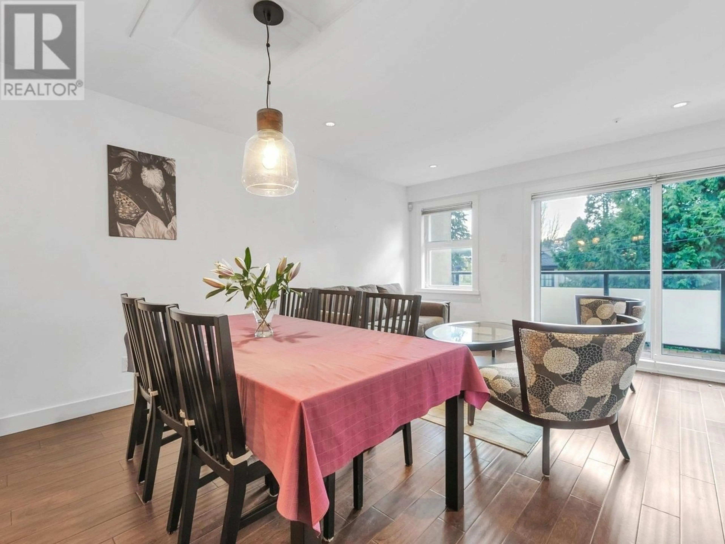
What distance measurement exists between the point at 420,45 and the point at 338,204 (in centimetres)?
254

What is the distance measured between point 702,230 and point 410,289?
352 centimetres

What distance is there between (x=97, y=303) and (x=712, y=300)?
219 inches

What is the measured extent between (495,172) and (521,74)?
2.33 m

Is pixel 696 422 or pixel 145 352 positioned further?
pixel 696 422

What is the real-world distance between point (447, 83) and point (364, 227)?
8.31 ft

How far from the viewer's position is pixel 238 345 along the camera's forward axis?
158 centimetres

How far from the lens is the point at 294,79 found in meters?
2.35

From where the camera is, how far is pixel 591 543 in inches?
51.9

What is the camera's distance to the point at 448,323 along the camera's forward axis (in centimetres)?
392

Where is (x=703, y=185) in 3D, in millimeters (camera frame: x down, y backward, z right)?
(-860, -3262, 3377)

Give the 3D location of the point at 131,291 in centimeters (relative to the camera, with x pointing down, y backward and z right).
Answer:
(16, -271, -190)

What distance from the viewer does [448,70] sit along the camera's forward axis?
2242 mm

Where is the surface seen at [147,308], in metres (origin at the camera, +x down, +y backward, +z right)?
(0.14, -1.30, -0.85)

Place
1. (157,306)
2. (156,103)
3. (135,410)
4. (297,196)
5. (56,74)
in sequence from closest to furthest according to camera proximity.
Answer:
(157,306) → (135,410) → (56,74) → (156,103) → (297,196)

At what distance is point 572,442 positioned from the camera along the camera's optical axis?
6.85 ft

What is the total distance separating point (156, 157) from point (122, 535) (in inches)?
104

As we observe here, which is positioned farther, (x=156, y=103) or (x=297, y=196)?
(x=297, y=196)

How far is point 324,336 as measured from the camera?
178 cm

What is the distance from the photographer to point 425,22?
181 centimetres

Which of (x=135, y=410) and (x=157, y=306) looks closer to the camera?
(x=157, y=306)

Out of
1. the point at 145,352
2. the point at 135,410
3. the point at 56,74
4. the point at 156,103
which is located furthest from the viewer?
the point at 156,103

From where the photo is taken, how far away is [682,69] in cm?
225
